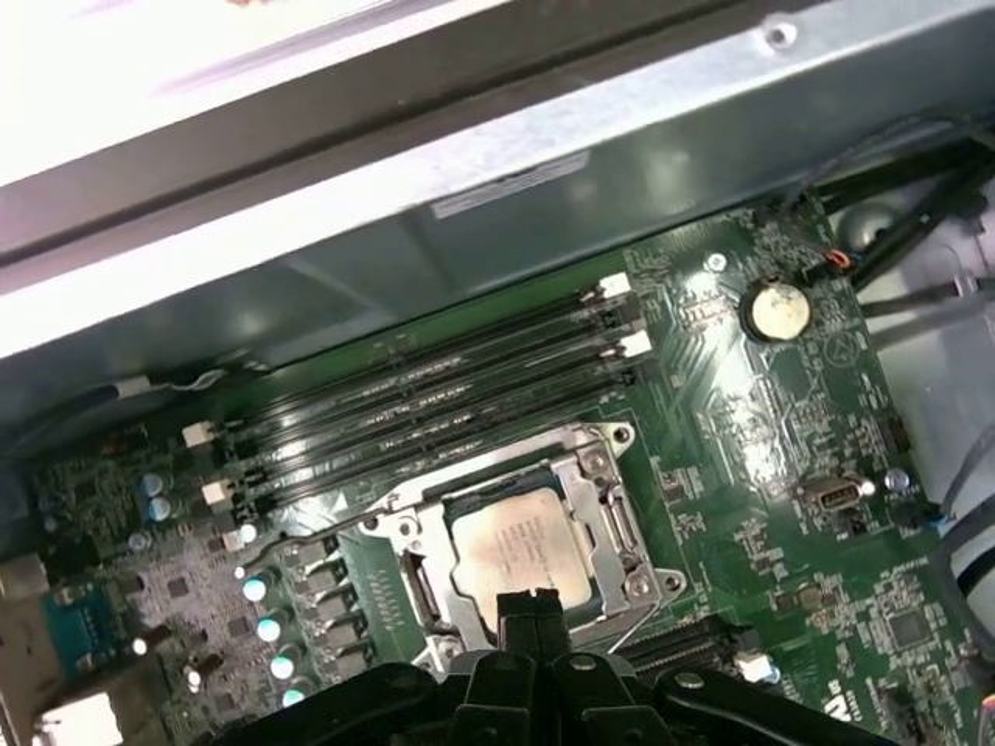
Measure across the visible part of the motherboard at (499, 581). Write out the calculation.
Real size: about 28.0 cm
Opposite edges: (161, 683), (910, 458)
Size in pixels = sqrt((910 - 161)^2 + (683 - 458)^2) = 782 px
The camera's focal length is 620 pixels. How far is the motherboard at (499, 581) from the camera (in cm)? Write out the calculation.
Distance = focal length * real size / size in pixels = 620 * 28.0 / 782 = 22.2 cm
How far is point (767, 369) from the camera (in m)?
0.219
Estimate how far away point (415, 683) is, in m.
0.107
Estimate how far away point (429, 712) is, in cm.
10.4
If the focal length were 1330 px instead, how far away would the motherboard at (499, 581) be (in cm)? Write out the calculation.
Distance = focal length * real size / size in pixels = 1330 * 28.0 / 782 = 47.6 cm
